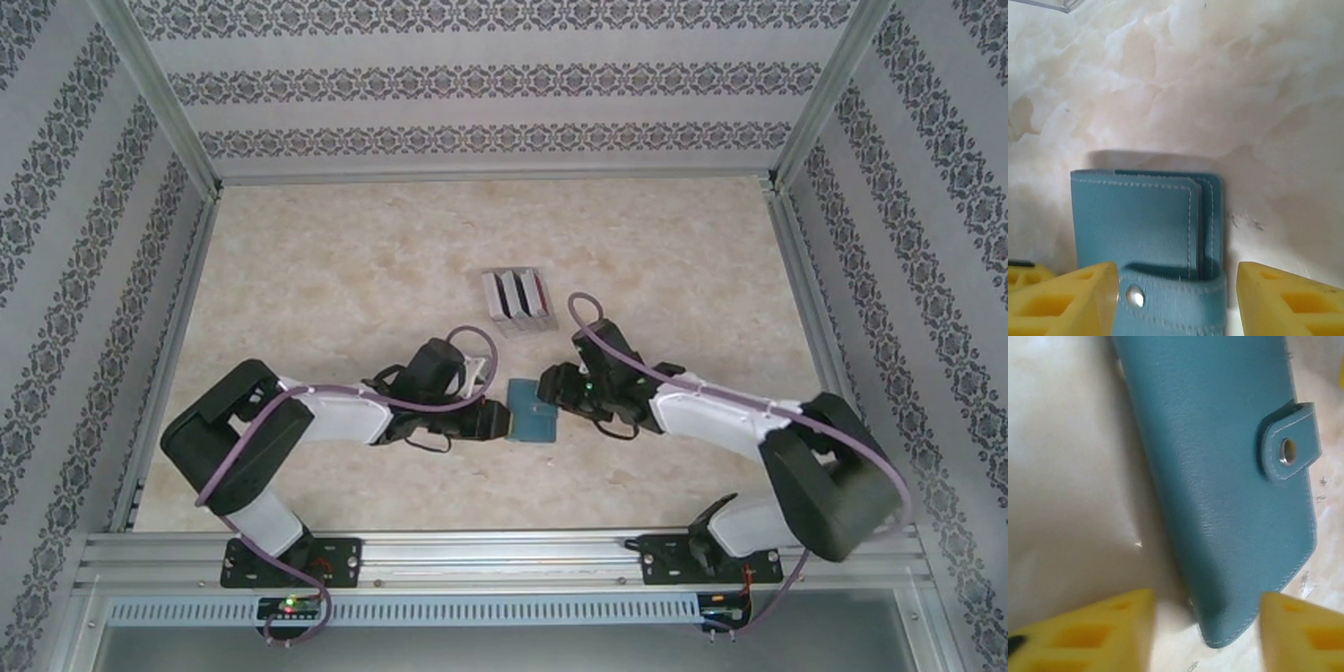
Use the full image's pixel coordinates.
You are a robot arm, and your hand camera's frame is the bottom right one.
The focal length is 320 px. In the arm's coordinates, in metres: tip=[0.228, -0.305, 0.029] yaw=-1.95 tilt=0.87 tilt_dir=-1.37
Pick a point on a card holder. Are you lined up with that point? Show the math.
Card holder: at (1217, 454)
Going straight down, the gripper lands at: (1200, 603)
Offset right in the picture ≈ 0.001 m
Offset up in the picture ≈ 0.043 m
Picture right, in the arm's axes = (cos(yaw), sin(yaw)) = (cos(-1.95), sin(-1.95)) = (-0.370, -0.929)
Picture up, in the arm's axes = (-sin(yaw), cos(yaw)) = (0.929, -0.370)
Move = offset right × picture right + offset up × picture up = 0.001 × (-0.370, -0.929) + 0.043 × (0.929, -0.370) = (0.040, -0.017) m
Target = tip + move = (0.228, -0.305) + (0.040, -0.017) = (0.268, -0.322) m
Distance to move = √(0.040² + (-0.017)²) = 0.043 m
Lined up (within 0.02 m)? 0.043 ≥ 0.02, so no
